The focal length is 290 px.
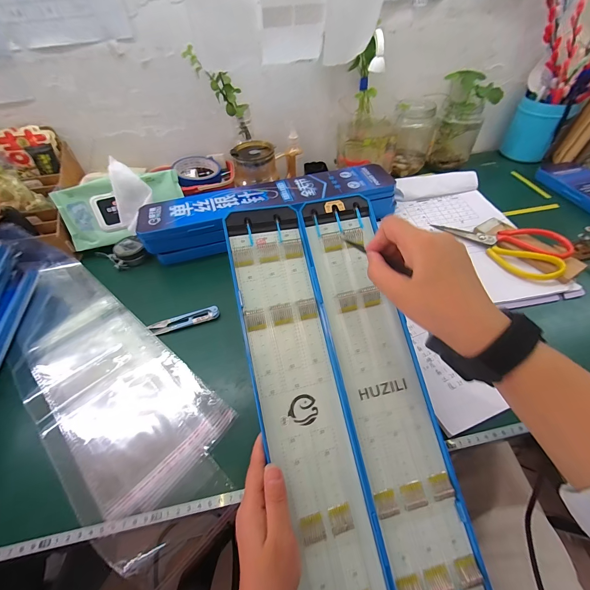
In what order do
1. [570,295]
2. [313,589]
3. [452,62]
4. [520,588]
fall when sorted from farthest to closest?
[452,62], [570,295], [520,588], [313,589]

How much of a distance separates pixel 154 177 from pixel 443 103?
0.61 meters

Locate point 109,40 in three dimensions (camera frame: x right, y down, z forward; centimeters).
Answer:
(-29.8, -40.9, 46.8)

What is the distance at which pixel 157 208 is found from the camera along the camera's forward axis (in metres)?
0.49

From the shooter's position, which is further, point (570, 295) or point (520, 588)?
point (570, 295)

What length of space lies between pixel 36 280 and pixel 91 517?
0.39 metres

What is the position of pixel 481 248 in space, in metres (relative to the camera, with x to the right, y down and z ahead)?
(0.319, -0.079, 0.499)

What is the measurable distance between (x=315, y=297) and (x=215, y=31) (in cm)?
37.3

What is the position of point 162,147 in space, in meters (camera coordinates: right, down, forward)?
(-0.273, -0.304, 0.601)

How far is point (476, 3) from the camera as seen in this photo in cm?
54.9

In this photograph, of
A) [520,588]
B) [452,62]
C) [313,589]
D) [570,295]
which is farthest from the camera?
[452,62]

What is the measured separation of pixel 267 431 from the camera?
0.28 meters

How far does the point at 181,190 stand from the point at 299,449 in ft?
1.63

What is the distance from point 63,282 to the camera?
1.633 ft

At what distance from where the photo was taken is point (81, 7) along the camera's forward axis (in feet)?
1.46

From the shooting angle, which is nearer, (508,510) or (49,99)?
(508,510)

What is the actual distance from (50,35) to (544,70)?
3.079 feet

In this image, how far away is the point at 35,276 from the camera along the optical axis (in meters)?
0.48

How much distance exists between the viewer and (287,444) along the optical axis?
28.3 centimetres

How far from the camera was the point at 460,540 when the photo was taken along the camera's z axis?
0.916ft

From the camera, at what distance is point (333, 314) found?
0.32m

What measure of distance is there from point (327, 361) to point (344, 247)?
0.13 metres

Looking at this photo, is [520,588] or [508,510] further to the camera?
[508,510]
